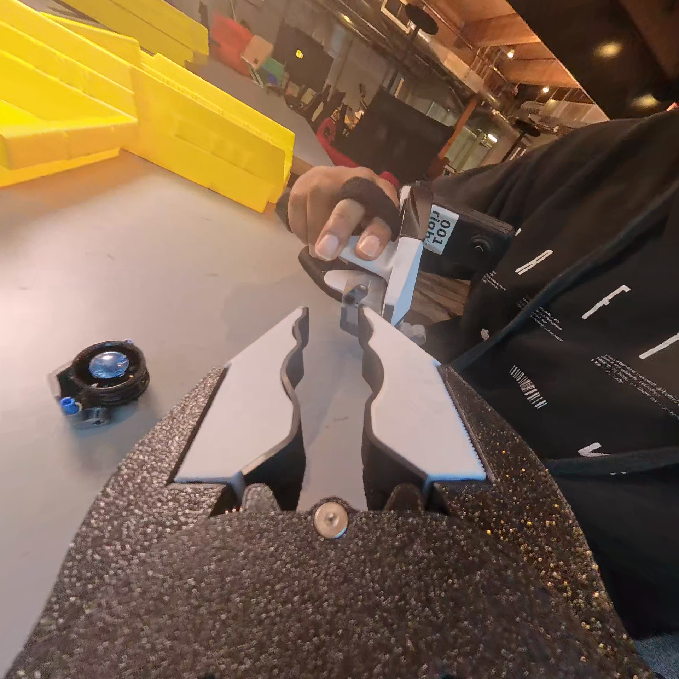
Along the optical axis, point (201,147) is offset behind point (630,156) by 5.2 in.
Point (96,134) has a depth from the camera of 11.7 in.
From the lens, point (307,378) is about 10.0 in away.
